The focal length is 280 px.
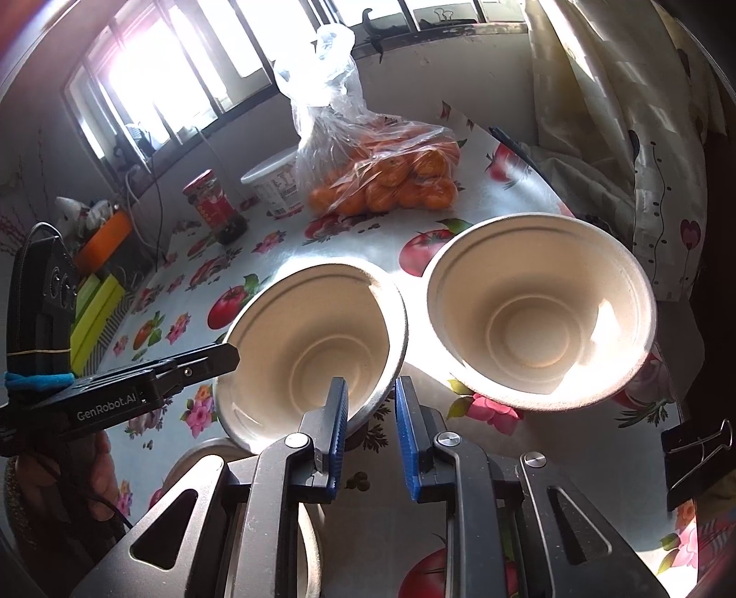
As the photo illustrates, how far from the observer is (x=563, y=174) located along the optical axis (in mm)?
359

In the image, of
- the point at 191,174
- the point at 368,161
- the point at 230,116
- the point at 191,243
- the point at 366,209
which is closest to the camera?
the point at 368,161

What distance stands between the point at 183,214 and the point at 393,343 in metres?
0.73

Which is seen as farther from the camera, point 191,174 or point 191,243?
point 191,243

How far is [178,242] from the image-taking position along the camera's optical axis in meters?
0.60

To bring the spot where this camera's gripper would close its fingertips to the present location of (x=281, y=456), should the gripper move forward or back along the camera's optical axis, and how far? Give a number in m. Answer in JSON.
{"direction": "back", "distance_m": 0.060}

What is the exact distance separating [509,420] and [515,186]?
9.47 inches

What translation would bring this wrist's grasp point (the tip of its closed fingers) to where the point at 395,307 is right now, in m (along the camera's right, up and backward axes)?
(0.013, 0.039, -0.016)

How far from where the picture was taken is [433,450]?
7.6 centimetres

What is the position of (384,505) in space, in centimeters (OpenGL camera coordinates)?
(0.9, -10.5, -12.8)

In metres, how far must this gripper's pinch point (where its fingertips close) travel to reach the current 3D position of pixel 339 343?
0.08

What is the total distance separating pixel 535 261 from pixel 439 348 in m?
0.10

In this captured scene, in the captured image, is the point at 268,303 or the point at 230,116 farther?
the point at 230,116

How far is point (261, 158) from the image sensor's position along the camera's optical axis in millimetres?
507

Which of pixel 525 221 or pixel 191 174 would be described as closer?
pixel 525 221

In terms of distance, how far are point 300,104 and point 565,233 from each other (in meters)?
0.31

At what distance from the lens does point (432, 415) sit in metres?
0.09

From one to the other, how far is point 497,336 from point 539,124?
49.9cm

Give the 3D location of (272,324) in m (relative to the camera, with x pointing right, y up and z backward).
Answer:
(-0.071, -0.009, -0.201)

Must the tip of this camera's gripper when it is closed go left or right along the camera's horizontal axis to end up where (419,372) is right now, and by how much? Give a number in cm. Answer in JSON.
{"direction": "right", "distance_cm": 3.2}

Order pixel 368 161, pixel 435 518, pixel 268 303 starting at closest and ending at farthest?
pixel 435 518
pixel 268 303
pixel 368 161

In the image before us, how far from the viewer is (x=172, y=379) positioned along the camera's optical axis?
12.2cm

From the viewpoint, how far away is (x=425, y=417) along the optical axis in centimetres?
9.1

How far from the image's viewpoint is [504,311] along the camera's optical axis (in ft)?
0.56

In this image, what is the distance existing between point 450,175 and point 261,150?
43.0 cm

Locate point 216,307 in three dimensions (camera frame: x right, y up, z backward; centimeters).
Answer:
(-19.3, 0.7, -32.7)

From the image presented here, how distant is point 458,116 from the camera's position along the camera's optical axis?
1.195 ft
